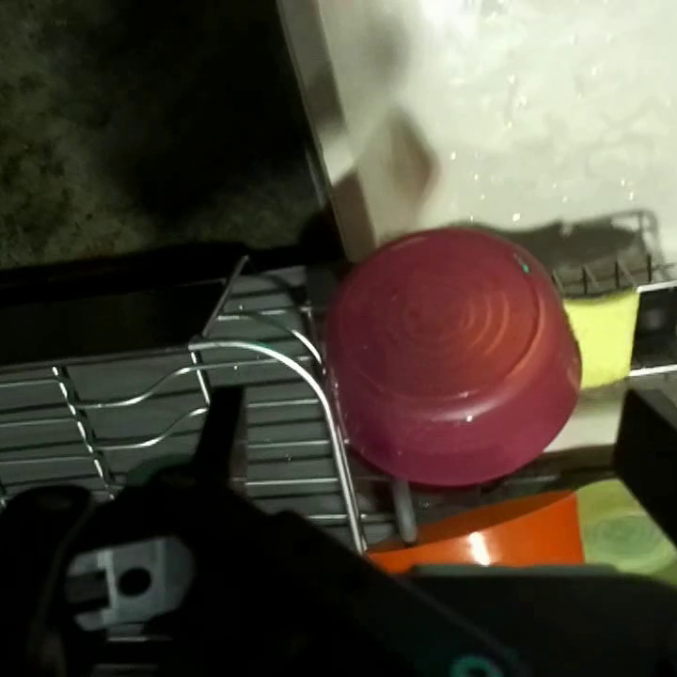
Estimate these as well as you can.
Is it the orange bowl at (501, 541) or the purple bowl at (454, 357) that's farther from the camera?
[A] the purple bowl
[B] the orange bowl
Answer: B
Let me know whether the purple bowl at (454, 357) exceeds 20 centimetres in width.
[A] No
[B] Yes
Answer: A
